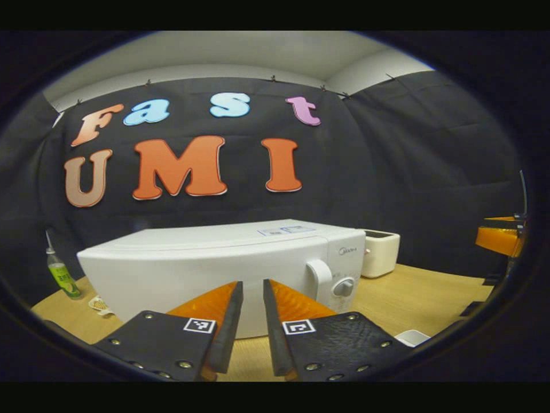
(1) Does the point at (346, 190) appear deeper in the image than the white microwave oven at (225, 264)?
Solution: yep
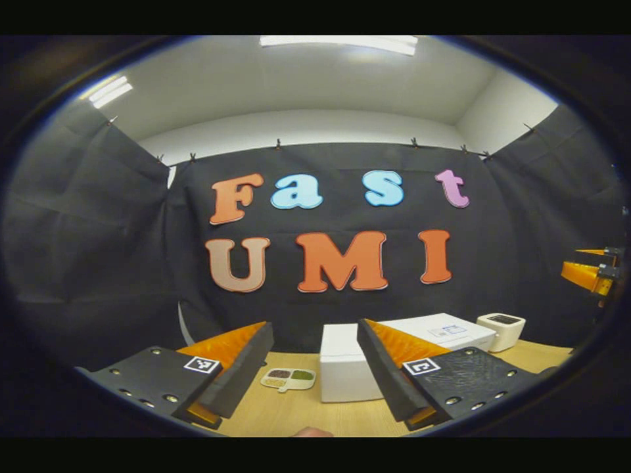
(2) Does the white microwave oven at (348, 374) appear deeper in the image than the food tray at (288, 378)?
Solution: nope
